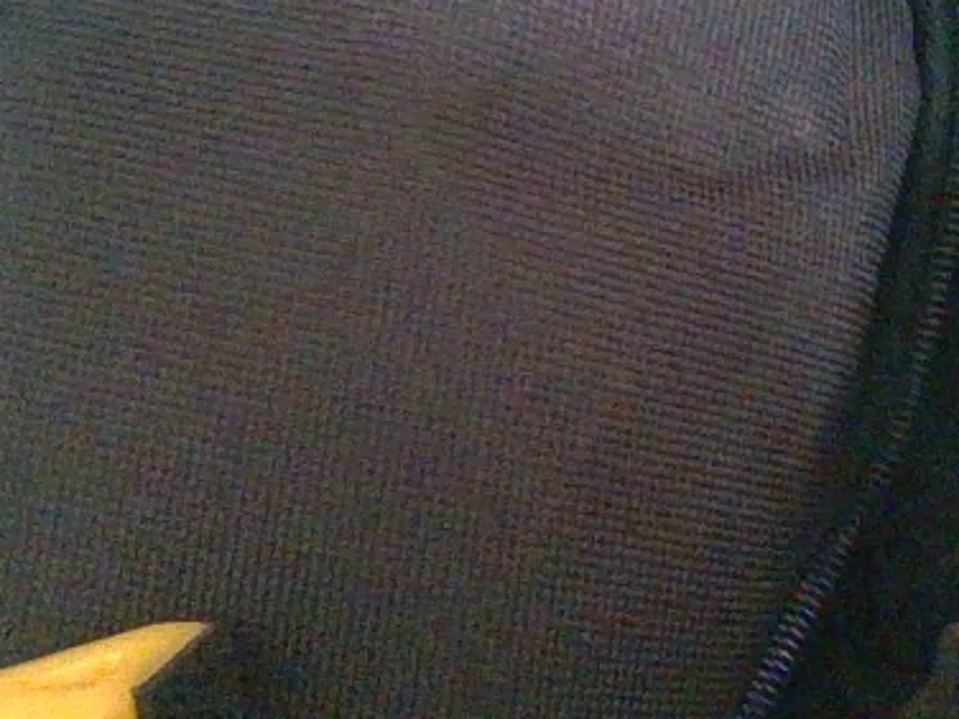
Is the gap between the fingertips and the zip at (937,256) smaller than 3cm?
=> nope
